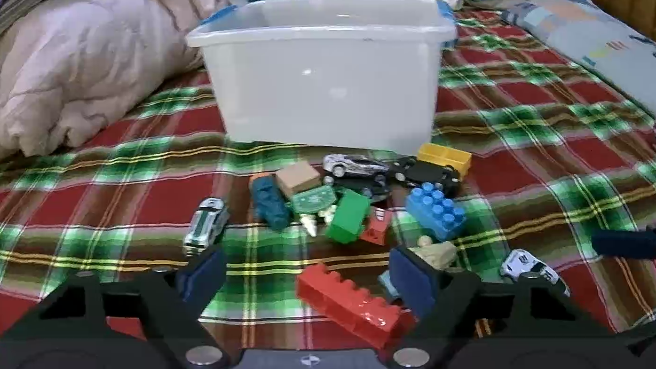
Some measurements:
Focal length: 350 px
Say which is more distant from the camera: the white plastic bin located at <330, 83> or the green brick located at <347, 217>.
The white plastic bin
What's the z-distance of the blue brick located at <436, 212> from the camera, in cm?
25.7 centimetres
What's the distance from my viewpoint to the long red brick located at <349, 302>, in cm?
21.2 centimetres
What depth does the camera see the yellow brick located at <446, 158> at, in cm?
30.9 centimetres
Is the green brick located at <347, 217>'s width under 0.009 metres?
No
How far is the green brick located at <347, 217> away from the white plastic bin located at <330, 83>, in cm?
13.5 centimetres
